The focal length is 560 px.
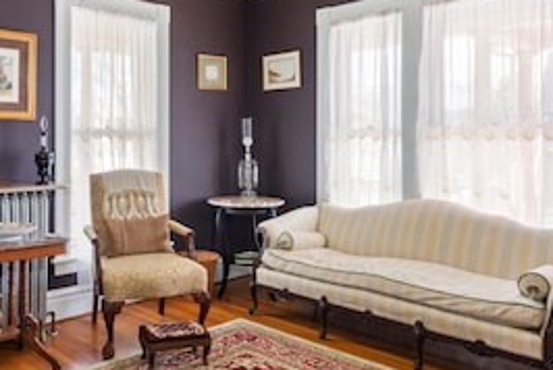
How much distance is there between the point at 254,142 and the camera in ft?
17.9

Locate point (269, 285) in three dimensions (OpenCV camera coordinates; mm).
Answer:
(-87, 729, 4147)

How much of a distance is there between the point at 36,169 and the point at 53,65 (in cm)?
76

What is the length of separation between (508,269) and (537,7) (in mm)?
1681

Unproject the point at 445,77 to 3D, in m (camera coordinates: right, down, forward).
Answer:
(1.16, -0.77, 4.29)

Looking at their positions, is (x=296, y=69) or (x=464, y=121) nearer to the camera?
(x=464, y=121)

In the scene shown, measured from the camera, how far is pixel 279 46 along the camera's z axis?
5231mm

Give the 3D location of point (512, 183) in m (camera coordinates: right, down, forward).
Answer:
(1.50, -0.02, 4.07)

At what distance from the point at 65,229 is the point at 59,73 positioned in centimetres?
113

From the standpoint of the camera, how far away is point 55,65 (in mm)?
3749

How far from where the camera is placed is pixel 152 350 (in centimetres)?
298

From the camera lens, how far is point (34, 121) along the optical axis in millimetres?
3652

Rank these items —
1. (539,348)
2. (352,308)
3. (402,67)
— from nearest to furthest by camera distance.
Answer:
(539,348) → (352,308) → (402,67)

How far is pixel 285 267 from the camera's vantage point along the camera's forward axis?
160 inches

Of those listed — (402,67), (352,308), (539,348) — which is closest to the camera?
(539,348)

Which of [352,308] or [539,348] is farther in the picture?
[352,308]

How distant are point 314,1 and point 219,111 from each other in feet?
4.19

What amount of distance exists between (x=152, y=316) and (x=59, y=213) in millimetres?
1043

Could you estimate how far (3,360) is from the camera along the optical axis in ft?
9.92

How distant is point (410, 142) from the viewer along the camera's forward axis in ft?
14.7

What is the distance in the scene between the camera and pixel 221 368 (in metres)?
3.11

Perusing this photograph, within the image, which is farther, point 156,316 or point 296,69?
point 296,69

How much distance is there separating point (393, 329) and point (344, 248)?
0.86 meters
